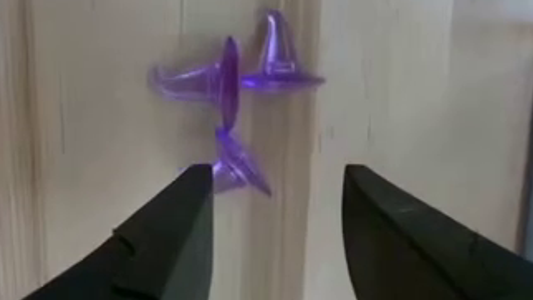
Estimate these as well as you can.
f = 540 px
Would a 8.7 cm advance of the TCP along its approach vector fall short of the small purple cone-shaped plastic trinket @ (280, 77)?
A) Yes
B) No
B
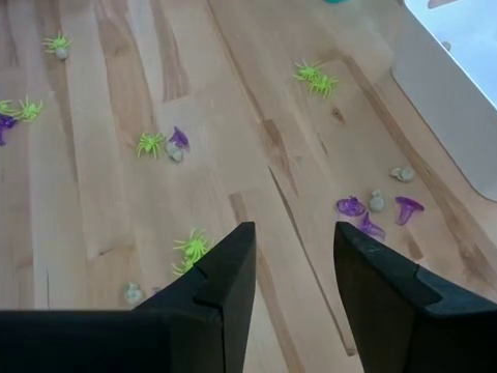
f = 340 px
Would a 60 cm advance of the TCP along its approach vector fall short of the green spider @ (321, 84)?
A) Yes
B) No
B
